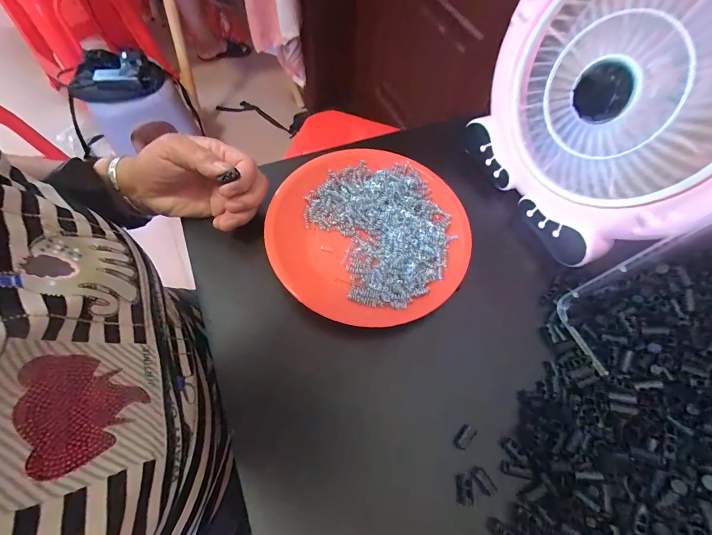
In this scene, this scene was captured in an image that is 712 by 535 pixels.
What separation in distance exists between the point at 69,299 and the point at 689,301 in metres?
0.44

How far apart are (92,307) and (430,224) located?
283 millimetres

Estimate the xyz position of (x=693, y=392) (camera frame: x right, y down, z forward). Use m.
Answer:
(0.256, 0.095, 0.247)

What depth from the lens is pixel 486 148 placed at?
0.37 m

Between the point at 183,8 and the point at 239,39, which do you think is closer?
the point at 183,8

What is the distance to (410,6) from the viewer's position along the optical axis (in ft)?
2.42

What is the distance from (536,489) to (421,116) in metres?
1.08

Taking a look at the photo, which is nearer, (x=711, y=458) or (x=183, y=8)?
(x=711, y=458)

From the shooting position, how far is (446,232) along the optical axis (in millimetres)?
331

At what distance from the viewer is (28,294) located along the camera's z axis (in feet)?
0.59

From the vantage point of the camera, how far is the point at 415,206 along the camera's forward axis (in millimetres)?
345

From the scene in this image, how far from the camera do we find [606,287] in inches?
11.13

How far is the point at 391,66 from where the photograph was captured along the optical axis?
100.7 centimetres

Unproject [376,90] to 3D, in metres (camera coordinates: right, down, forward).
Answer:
(0.072, -0.627, 1.161)

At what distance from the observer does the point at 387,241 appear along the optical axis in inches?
12.89

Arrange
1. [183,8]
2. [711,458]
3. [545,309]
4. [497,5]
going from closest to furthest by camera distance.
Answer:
1. [497,5]
2. [711,458]
3. [545,309]
4. [183,8]

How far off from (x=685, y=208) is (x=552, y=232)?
101 mm

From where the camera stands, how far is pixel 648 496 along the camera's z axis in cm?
22.9

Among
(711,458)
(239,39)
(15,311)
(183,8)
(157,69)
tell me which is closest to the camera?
(15,311)

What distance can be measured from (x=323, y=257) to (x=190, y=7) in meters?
1.68

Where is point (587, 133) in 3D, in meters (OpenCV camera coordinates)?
(0.195, -0.113, 0.276)

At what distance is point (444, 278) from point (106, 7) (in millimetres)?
1644

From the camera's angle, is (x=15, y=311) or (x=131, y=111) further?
(x=131, y=111)
